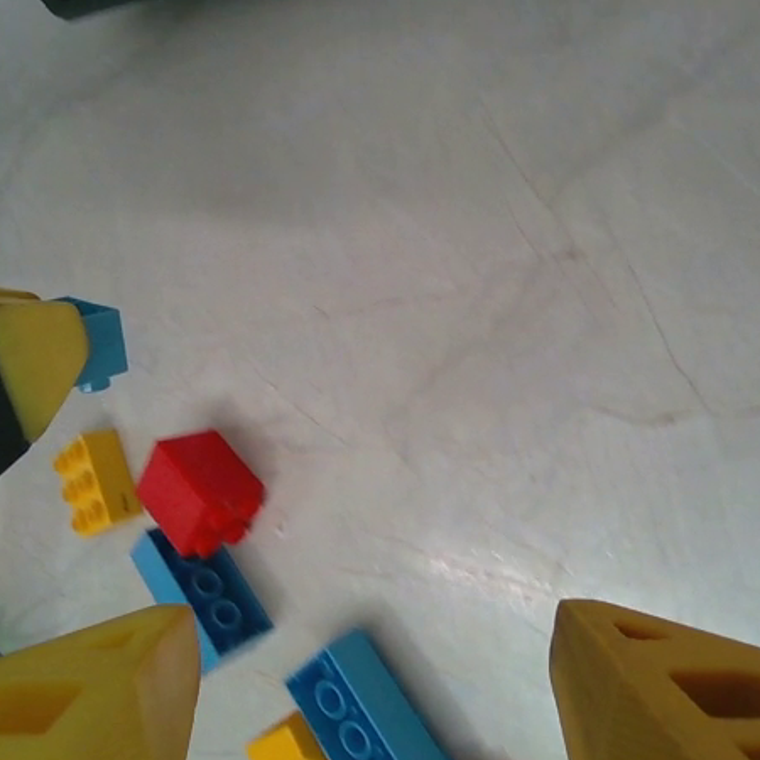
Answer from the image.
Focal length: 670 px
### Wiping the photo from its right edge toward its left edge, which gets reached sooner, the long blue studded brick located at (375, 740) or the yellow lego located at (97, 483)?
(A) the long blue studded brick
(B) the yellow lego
(A)

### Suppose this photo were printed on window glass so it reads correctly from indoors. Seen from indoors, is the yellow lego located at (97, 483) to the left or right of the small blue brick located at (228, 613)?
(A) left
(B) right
(A)

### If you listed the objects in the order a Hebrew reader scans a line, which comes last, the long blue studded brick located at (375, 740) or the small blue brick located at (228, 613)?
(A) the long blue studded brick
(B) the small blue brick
(B)

